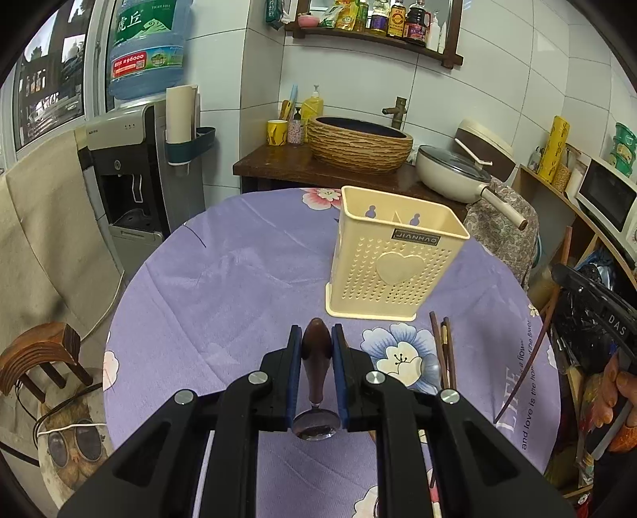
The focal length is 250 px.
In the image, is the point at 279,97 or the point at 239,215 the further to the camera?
the point at 279,97

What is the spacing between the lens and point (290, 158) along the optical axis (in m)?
0.803

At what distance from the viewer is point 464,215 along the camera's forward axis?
0.701 m

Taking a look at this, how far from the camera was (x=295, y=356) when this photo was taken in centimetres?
9.2

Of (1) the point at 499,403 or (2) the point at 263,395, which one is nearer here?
(2) the point at 263,395

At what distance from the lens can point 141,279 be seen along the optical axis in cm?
31.6

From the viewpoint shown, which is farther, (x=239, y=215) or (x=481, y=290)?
(x=239, y=215)

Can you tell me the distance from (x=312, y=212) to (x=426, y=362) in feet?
1.210

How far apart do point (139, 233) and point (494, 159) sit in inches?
54.09

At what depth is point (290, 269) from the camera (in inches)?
14.83

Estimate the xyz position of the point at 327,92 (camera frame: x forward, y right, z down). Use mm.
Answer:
(895, 42, -799)

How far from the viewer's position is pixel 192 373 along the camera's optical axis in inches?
9.21

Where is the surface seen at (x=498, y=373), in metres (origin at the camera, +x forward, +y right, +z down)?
(0.259, 0.264, 0.153)

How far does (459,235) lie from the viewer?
0.227 m

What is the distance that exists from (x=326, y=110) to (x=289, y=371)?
116.4 cm

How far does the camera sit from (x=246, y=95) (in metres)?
0.652

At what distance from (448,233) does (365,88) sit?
0.997 metres
